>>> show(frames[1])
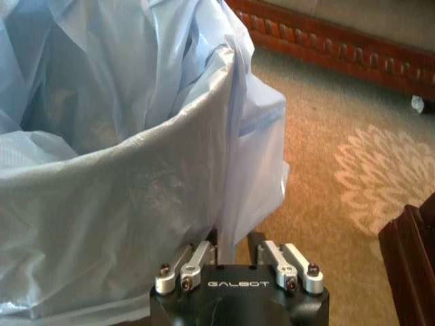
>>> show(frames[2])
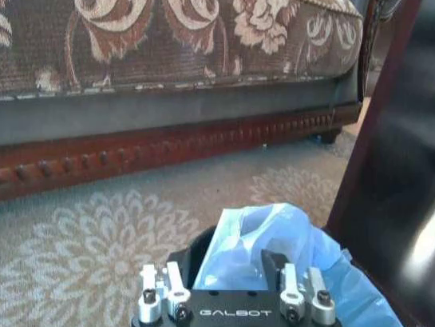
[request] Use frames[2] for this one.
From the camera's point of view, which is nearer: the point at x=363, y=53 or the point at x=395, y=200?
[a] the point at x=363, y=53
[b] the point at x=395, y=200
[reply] [b] the point at x=395, y=200
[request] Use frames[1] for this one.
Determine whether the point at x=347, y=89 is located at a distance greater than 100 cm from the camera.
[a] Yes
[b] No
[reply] [b] No
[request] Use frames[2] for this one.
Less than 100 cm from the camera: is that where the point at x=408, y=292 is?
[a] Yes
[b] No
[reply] [a] Yes
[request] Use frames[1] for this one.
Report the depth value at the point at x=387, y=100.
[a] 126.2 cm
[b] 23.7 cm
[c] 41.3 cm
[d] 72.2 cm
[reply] [d] 72.2 cm
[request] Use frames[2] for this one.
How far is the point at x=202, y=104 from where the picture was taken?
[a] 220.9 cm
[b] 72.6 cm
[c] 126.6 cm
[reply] [b] 72.6 cm
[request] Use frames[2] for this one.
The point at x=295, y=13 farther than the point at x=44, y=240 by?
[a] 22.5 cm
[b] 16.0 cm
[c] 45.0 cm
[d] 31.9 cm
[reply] [b] 16.0 cm
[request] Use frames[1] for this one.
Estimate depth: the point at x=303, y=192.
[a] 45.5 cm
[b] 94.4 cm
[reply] [a] 45.5 cm
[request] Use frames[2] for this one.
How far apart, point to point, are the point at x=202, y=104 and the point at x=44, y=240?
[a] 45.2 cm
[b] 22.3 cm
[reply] [a] 45.2 cm
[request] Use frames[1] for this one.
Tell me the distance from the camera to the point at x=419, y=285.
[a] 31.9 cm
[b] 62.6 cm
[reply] [a] 31.9 cm
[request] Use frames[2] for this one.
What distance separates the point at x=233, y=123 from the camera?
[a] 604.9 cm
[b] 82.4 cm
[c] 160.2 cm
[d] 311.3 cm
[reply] [b] 82.4 cm
